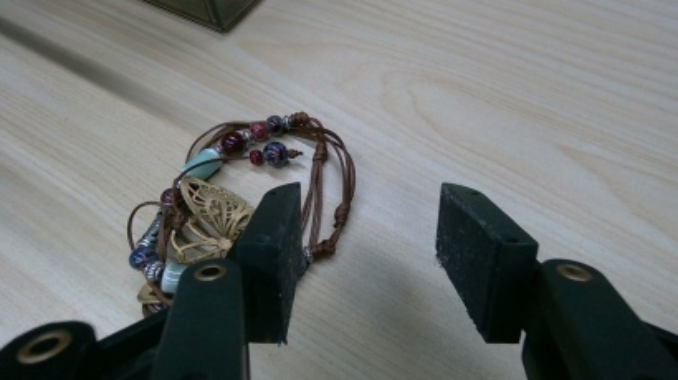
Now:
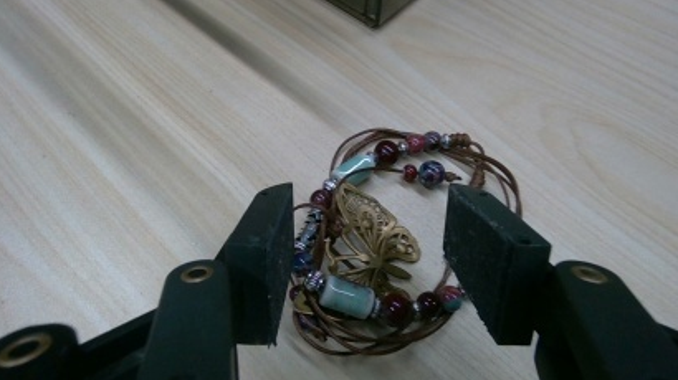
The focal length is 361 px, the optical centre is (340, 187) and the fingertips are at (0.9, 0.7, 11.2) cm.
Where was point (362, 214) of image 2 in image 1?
[210, 203]
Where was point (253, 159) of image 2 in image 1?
[111, 174]
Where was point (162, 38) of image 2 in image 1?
[14, 76]
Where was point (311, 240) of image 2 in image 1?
[156, 235]
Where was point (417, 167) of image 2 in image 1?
[261, 151]
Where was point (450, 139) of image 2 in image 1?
[290, 120]
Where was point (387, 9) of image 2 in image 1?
[231, 11]
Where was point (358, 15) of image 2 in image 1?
[205, 23]
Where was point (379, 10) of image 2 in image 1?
[217, 13]
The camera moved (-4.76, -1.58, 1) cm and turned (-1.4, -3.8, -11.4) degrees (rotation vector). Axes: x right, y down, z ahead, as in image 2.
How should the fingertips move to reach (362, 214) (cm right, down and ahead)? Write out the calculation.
In image 1: (210, 203)
Lens distortion: small
Corrected for the turn = (210, 203) rotated by (1.4, 3.8, 11.4) degrees = (237, 171)
Disparity in x = 237 - 362 = -125 px
Pixels from centre = 237 - 340 = -103 px
Depth = (focal length * move right - pixels from centre * move ahead) / disparity = (361 * (-4.76) - (-103) * 1) / (-125) = (-1718.36 - (-103)) / (-125) = -1615.36 / (-125) = 12.9 cm
Right of the camera = (x - centre x) * depth / focal length = (362 - 340) * 12.9 / 361 = 0.8 cm
Down from the camera = (y - centre y) * depth / focal length = (214 - 187) * 12.9 / 361 = 1.0 cm
From the fingertips = (right, down, depth) - fingertips = (0.8, 1.0, 12.9) - (0.9, 0.7, 11.2) = (-0.1, 0.3, 1.7) cm
Would closing now pinch that exact spot? no
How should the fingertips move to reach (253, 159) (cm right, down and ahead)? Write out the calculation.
In image 1: (111, 174)
Lens distortion: small
Corrected for the turn = (111, 174) rotated by (1.4, 3.8, 11.4) degrees = (150, 125)
Disparity in x = 150 - 253 = -103 px
Pixels from centre = 150 - 340 = -190 px
Depth = (focal length * move right - pixels from centre * move ahead) / disparity = (361 * (-4.76) - (-190) * 1) / (-103) = (-1718.36 - (-190)) / (-103) = -1528.36 / (-103) = 14.8 cm
Right of the camera = (x - centre x) * depth / focal length = (253 - 340) * 14.8 / 361 = -3.6 cm
Down from the camera = (y - centre y) * depth / focal length = (159 - 187) * 14.8 / 361 = -1.1 cm
From the fingertips = (right, down, depth) - fingertips = (-3.6, -1.1, 14.8) - (0.9, 0.7, 11.2) = (-4.5, -1.8, 3.6) cm
Would closing now pinch that exact spot? no
